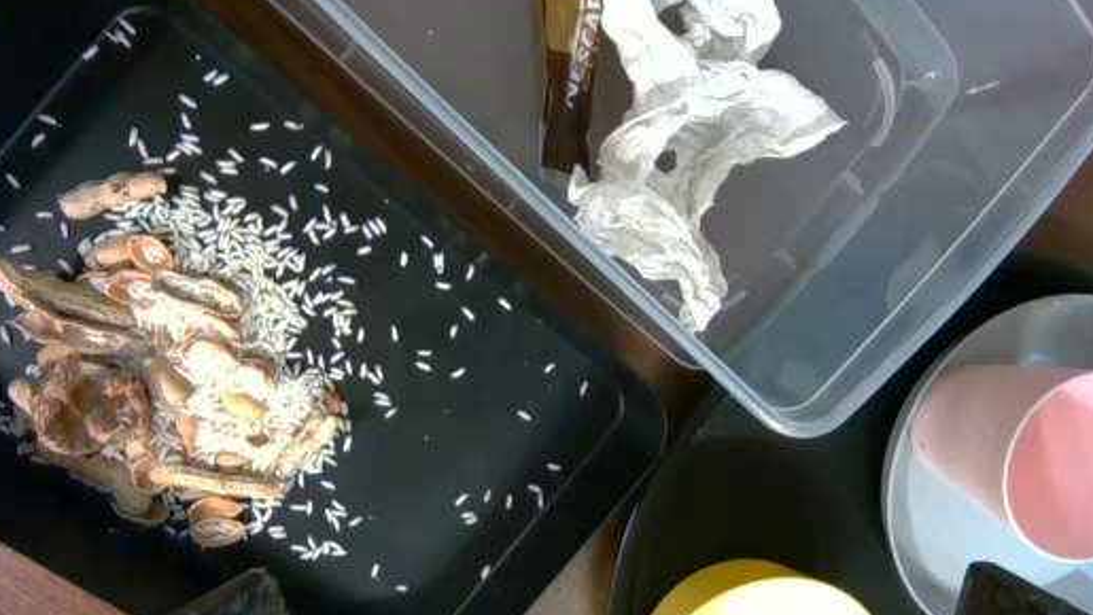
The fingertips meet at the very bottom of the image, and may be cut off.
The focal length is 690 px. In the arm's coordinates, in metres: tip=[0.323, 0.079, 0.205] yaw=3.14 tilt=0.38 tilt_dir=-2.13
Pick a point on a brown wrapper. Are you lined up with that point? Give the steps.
Brown wrapper: at (563, 102)
Going straight down, the gripper lands at: (527, 372)
Gap right in the picture ≈ 0.011 m
Gap up in the picture ≈ 0.106 m
Picture right, in the arm's axes = (cos(yaw), sin(yaw)) = (cos(3.14), sin(3.14)) = (-1.000, 0.002)
Picture up, in the arm's axes = (-sin(yaw), cos(yaw)) = (-0.002, -1.000)
Move = gap right · picture right + gap up · picture up = 0.011 · (-1.000, 0.002) + 0.106 · (-0.002, -1.000) = (-0.011, -0.106) m
Target = tip + move = (0.323, 0.079) + (-0.011, -0.106) = (0.312, -0.027) m
Length of the move = √((-0.011)² + (-0.106)²) = 0.107 m
Lined up (within 0.02 m)? 0.107 ≥ 0.02, so no
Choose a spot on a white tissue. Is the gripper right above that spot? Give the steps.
White tissue: at (726, 113)
Going straight down, the gripper lands at: (527, 372)
Gap right in the picture ≈ 0.083 m
Gap up in the picture ≈ 0.111 m
Picture right, in the arm's axes = (cos(yaw), sin(yaw)) = (cos(3.14), sin(3.14)) = (-1.000, 0.002)
Picture up, in the arm's axes = (-sin(yaw), cos(yaw)) = (-0.002, -1.000)
Move = gap right · picture right + gap up · picture up = 0.083 · (-1.000, 0.002) + 0.111 · (-0.002, -1.000) = (-0.083, -0.111) m
Target = tip + move = (0.323, 0.079) + (-0.083, -0.111) = (0.240, -0.032) m
Length of the move = √((-0.083)² + (-0.111)²) = 0.139 m
Lined up (within 0.02 m)? 0.139 ≥ 0.02, so no
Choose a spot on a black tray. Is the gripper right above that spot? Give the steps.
Black tray: at (750, 484)
Going straight down, the gripper lands at: (527, 372)
Gap right in the picture ≈ 0.105 m
Gap up in the picture ≈ -0.057 m
Picture right, in the arm's axes = (cos(yaw), sin(yaw)) = (cos(3.14), sin(3.14)) = (-1.000, 0.002)
Picture up, in the arm's axes = (-sin(yaw), cos(yaw)) = (-0.002, -1.000)
Move = gap right · picture right + gap up · picture up = 0.105 · (-1.000, 0.002) + (-0.057) · (-0.002, -1.000) = (-0.105, 0.057) m
Target = tip + move = (0.323, 0.079) + (-0.105, 0.057) = (0.218, 0.136) m
Length of the move = √((-0.105)² + 0.057²) = 0.119 m
Lined up (within 0.02 m)? 0.119 ≥ 0.02, so no
